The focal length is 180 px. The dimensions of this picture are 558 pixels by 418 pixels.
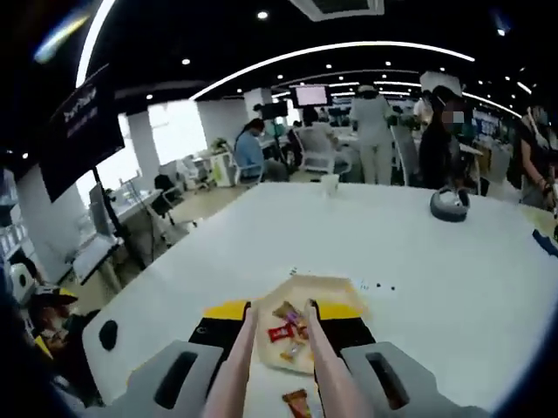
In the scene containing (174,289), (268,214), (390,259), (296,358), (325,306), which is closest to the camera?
(325,306)

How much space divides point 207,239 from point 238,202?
0.962 ft

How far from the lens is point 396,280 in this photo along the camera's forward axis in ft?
1.150

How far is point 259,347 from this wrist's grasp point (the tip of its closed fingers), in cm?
19.1

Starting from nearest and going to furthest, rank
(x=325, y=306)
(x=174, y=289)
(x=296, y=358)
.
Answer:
(x=325, y=306) → (x=296, y=358) → (x=174, y=289)

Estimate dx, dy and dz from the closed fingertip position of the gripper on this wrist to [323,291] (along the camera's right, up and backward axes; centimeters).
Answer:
(6.9, -9.2, -20.0)

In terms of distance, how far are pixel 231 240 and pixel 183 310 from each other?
26.4cm

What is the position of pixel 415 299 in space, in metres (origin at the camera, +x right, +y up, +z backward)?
(0.289, -0.183, -0.292)

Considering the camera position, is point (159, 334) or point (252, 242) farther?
point (252, 242)

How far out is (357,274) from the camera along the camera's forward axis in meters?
0.387

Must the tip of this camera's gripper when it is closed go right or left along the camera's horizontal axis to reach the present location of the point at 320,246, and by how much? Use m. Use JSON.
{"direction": "right", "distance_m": 0.094}

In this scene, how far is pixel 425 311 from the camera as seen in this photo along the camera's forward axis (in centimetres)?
25.6

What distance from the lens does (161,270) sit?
40.3 cm

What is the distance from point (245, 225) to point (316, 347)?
1.872ft

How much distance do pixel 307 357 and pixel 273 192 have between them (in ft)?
2.490

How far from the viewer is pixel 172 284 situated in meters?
0.365

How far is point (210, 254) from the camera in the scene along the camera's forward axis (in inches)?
18.62

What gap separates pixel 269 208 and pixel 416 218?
61.0 cm

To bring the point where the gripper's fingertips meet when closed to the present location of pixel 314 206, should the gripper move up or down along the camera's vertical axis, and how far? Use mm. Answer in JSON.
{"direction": "up", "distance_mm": 88}

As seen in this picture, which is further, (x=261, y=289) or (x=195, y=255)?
(x=195, y=255)

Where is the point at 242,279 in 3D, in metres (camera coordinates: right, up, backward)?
(-0.089, -0.146, -0.395)

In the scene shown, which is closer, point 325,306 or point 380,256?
point 325,306

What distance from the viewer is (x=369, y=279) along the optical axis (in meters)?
0.368

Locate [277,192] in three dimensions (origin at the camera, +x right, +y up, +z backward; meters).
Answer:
(-0.022, 0.113, -0.903)

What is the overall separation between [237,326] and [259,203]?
0.718m

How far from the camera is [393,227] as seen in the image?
561mm

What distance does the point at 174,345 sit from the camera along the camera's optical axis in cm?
5.1
